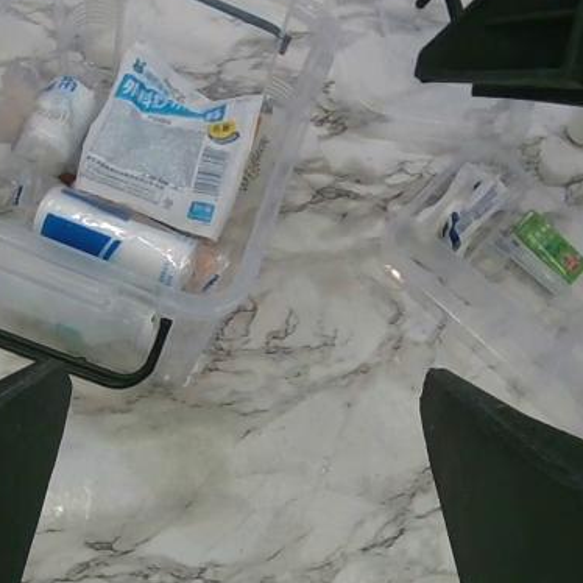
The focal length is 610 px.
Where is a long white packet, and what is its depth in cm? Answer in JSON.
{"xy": [164, 155], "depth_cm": 35.8}
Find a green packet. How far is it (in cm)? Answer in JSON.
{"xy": [535, 229], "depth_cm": 45.7}
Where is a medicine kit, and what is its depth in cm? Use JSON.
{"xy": [47, 268], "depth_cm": 25.0}
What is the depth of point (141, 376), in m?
0.28
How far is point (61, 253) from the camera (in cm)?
25.0
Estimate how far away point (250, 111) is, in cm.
36.0
